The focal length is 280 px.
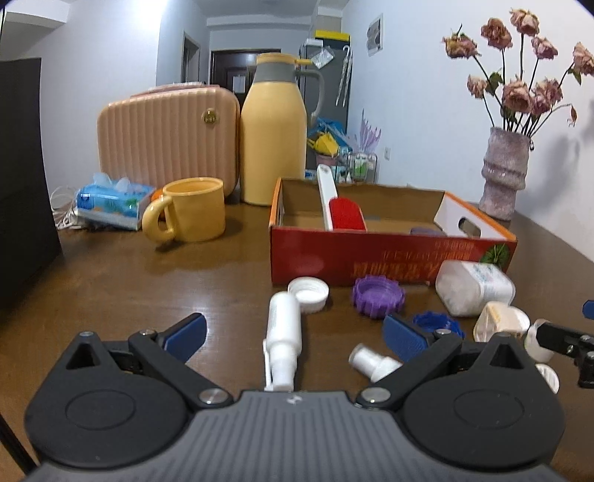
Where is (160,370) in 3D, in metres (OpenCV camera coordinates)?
(-0.039, 0.035, 0.067)

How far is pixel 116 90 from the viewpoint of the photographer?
6.651 ft

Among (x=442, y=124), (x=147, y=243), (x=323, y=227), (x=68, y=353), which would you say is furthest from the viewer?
(x=442, y=124)

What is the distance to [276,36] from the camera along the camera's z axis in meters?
3.655

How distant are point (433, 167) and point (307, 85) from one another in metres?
2.020

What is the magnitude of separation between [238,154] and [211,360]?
435 mm

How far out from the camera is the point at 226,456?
40 millimetres

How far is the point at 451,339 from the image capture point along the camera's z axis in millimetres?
88

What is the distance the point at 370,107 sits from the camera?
2.148 metres

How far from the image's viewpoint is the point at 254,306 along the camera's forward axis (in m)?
0.276

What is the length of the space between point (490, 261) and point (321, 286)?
229mm

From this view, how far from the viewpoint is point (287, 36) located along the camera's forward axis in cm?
365.7

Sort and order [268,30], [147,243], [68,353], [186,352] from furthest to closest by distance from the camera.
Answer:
[268,30] → [147,243] → [186,352] → [68,353]

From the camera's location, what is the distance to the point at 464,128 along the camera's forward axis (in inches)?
39.53

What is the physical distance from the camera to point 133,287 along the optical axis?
28.4 cm

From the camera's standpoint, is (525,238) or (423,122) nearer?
(525,238)

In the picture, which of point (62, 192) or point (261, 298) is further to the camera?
point (62, 192)

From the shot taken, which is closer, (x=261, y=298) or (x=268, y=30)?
(x=261, y=298)

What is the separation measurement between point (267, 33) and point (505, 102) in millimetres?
4676

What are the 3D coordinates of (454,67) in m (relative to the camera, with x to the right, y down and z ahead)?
(0.764, -0.866, 0.959)

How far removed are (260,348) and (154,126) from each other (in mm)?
463

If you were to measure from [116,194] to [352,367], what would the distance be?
0.443 meters

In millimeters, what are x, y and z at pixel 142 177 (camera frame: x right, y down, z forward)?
(-313, -143, 493)
